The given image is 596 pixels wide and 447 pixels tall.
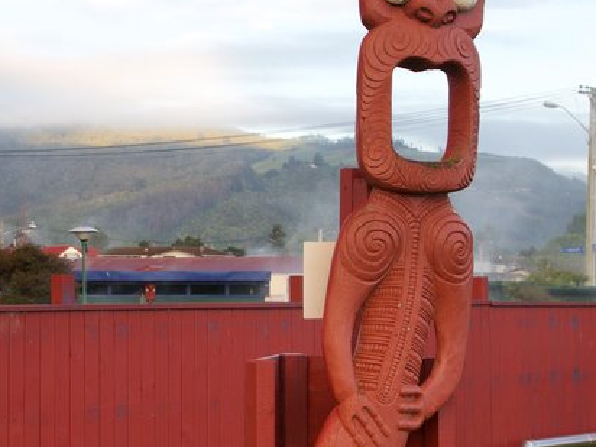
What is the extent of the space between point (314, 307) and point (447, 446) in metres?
0.98

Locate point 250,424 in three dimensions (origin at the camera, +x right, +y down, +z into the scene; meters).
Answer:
(-0.23, 0.98, 6.32)

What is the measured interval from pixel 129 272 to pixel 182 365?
130 ft

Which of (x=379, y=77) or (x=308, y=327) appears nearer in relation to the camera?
(x=379, y=77)

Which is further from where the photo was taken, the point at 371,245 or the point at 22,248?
the point at 22,248

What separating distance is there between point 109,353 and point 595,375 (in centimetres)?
611

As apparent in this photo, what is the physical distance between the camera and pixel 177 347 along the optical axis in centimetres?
984

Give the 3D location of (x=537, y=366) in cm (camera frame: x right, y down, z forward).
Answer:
(231, 140, 1292)

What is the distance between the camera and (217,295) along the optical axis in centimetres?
4902

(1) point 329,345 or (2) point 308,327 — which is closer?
(1) point 329,345

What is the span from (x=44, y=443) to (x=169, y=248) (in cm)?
6596

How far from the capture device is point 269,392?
6.34m

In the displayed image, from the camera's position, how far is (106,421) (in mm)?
9277

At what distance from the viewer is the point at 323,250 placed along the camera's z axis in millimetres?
6891

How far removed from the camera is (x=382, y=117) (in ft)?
21.8

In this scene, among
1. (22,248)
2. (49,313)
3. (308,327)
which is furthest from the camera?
(22,248)

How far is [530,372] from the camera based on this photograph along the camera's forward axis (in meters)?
12.8

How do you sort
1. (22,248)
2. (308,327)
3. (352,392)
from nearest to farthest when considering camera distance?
(352,392)
(308,327)
(22,248)

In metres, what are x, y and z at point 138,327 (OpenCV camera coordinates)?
(-1.18, 0.77, 9.53)

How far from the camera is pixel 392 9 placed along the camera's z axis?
6.70m

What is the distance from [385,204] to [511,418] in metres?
6.41

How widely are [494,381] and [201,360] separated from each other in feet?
11.5

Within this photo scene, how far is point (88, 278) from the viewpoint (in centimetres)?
4806
